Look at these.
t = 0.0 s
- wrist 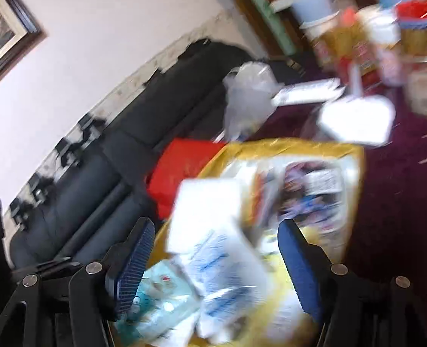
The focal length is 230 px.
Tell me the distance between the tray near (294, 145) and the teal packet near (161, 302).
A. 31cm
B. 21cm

B. 21cm

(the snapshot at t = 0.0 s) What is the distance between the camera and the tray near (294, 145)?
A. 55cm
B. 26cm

B. 26cm

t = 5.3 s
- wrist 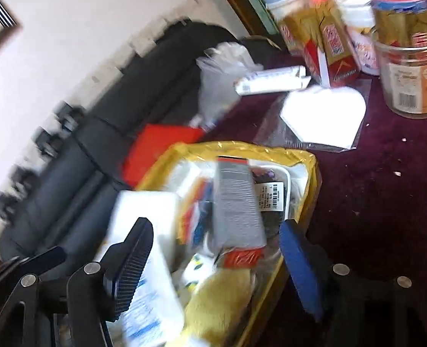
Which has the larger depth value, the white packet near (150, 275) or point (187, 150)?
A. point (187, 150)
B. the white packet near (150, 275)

A. point (187, 150)

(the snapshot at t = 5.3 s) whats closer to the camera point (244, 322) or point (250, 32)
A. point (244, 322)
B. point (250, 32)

A. point (244, 322)

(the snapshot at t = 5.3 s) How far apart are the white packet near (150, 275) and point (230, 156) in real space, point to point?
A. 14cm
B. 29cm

A. 14cm

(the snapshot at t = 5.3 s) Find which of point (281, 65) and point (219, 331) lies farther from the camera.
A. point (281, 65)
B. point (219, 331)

A. point (281, 65)

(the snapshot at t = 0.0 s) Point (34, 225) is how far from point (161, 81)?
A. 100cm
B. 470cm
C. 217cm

A. 100cm

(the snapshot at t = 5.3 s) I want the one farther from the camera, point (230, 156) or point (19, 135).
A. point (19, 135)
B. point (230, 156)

A. point (19, 135)

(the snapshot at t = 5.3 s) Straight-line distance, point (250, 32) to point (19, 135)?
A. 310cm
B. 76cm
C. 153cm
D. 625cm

C. 153cm

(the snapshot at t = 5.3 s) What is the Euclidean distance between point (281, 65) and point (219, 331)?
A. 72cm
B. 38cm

B. 38cm

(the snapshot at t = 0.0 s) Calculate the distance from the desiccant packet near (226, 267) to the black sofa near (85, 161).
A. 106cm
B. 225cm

A. 106cm

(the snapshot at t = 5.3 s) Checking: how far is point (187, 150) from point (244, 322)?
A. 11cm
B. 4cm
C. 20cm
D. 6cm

C. 20cm

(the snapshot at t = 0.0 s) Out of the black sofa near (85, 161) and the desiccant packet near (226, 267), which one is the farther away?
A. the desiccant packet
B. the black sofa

B. the black sofa

